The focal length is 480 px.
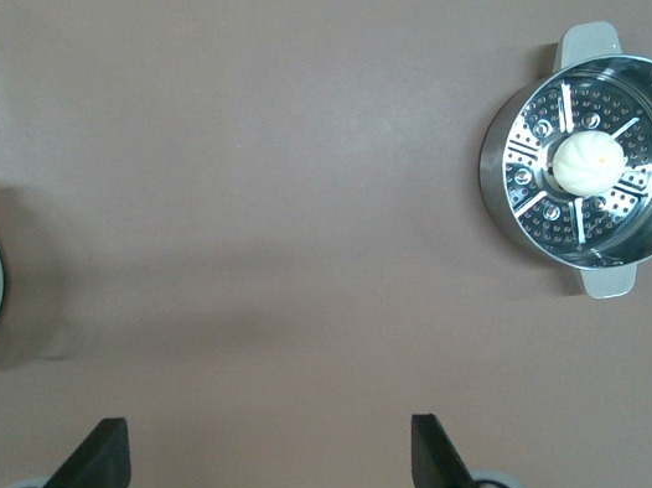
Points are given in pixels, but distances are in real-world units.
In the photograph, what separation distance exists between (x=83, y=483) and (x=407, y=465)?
24.89 inches

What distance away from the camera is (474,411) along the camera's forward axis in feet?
2.168

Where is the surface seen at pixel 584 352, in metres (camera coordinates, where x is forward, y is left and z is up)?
(0.653, -0.346, -0.146)

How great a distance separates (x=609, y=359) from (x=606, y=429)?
0.328 ft

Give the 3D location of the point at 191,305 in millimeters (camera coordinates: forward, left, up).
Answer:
(631, 179, -82)

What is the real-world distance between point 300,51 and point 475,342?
0.439m

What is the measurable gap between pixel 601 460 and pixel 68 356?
2.460 ft

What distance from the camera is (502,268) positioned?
63.5 centimetres

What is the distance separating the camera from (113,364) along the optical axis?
639 mm

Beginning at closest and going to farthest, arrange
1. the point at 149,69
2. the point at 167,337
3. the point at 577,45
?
the point at 577,45 < the point at 149,69 < the point at 167,337

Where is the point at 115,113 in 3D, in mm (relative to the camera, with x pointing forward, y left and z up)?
(596, 267, 166)

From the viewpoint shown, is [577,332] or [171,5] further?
[577,332]

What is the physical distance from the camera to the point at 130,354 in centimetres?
63.8

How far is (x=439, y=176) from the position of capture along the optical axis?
0.617 meters

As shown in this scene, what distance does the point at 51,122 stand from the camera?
23.41 inches

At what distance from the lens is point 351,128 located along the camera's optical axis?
60.6 centimetres

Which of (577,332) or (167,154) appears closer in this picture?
(167,154)

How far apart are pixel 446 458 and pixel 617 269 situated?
556 mm

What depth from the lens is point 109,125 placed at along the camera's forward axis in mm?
597

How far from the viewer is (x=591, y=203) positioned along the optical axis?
2.064ft

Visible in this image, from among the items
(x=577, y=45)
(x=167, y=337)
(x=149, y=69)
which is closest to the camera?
(x=577, y=45)

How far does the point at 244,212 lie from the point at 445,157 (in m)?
0.264

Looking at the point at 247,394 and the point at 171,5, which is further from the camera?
the point at 247,394
